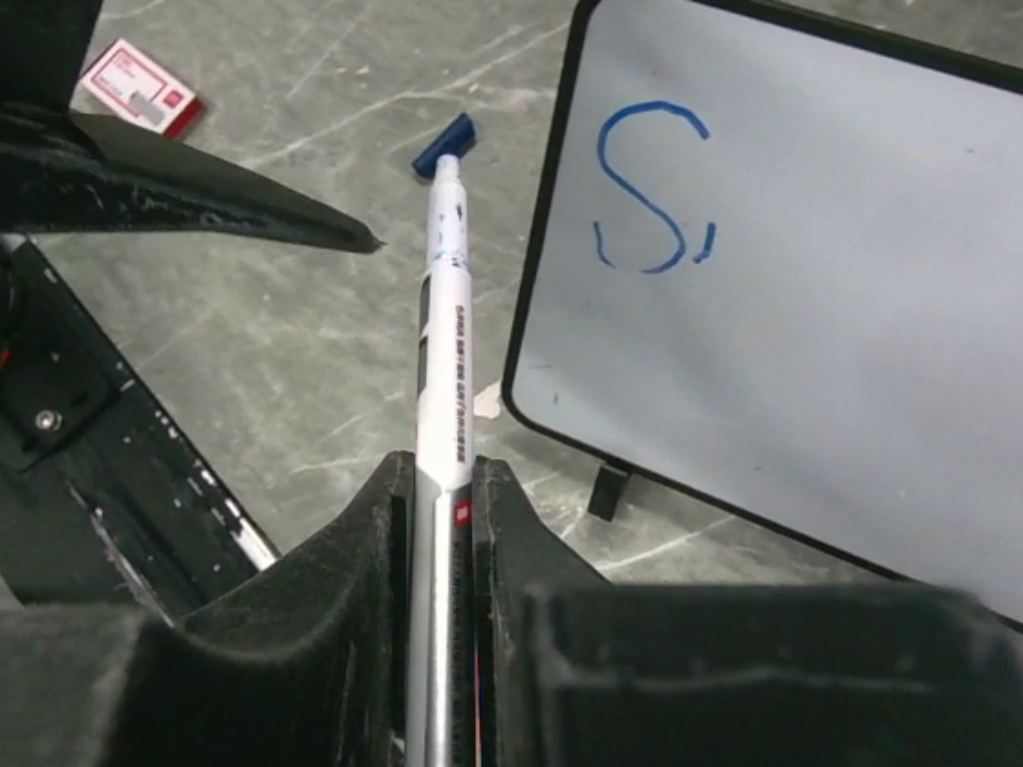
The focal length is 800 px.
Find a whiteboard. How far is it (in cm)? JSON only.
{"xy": [881, 304], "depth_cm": 27.1}
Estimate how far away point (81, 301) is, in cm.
45.2
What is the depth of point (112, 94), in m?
0.464
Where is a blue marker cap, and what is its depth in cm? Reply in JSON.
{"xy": [454, 134], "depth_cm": 43.6}
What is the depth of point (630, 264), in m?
0.304
